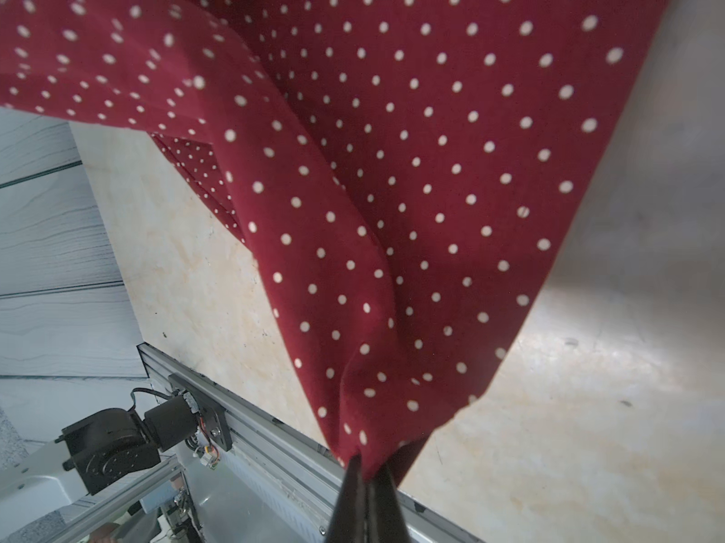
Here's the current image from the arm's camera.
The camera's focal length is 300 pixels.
In this image, the depth of point x=157, y=119 is roughly 165 millimetres.
The range from the camera to point x=235, y=340 is 342 millimetres.
The camera is separated from point x=76, y=44 by 134 millimetres.
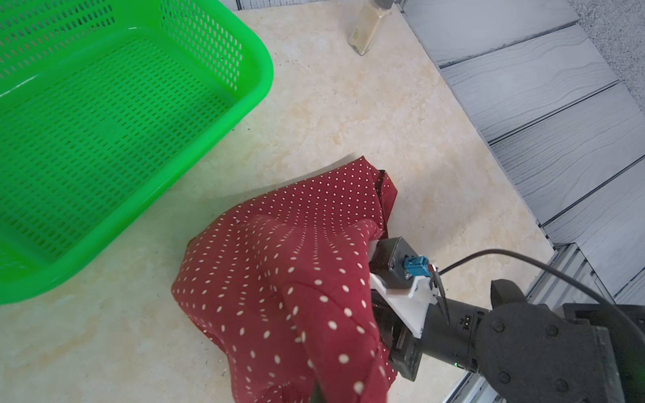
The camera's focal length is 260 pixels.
In this image, the depth of point x=308, y=140 is roughly 449 millimetres.
The range from the camera to point x=178, y=124 is 372 millimetres.
The camera is separated from point x=593, y=211 by 566 millimetres.
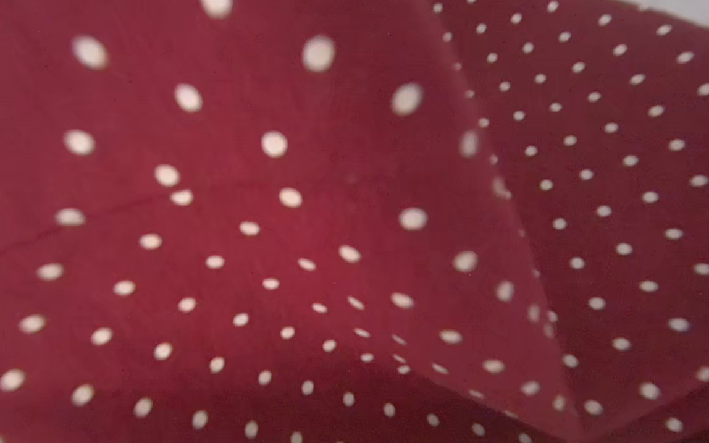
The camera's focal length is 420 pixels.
In this image, the depth of point x=255, y=327 is roughly 101 millimetres.
The range from the camera to point x=522, y=135 is 151 millimetres.
The camera is separated from point x=232, y=346 by 99 millimetres.
